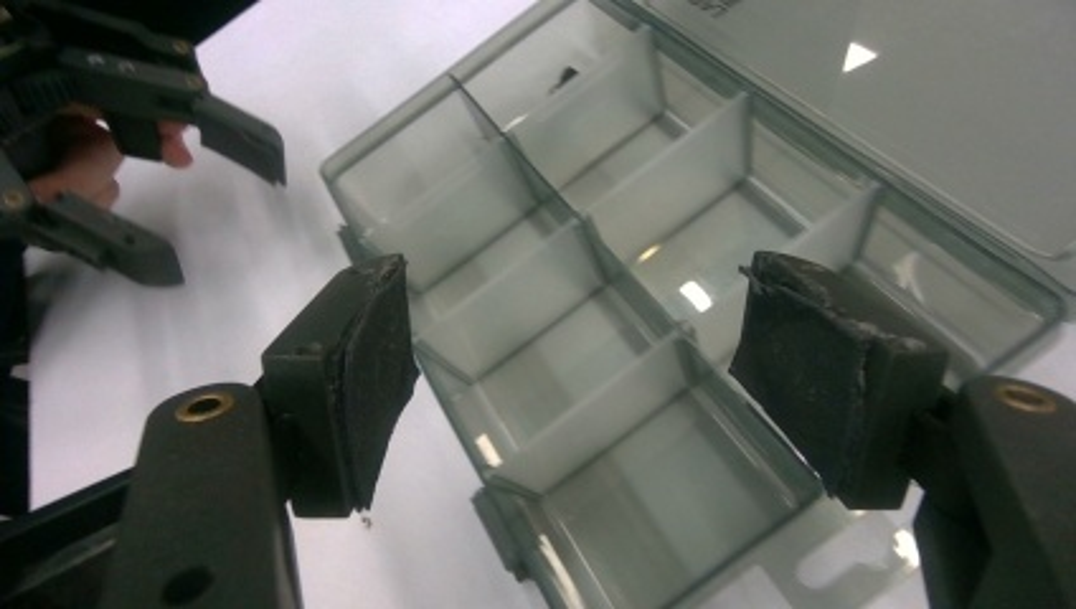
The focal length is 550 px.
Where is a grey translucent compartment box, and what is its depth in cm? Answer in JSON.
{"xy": [579, 178], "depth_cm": 22.5}
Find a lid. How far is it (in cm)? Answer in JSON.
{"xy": [935, 82], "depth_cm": 19.2}
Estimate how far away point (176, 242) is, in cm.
30.3
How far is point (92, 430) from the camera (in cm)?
26.0
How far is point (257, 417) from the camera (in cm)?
6.7
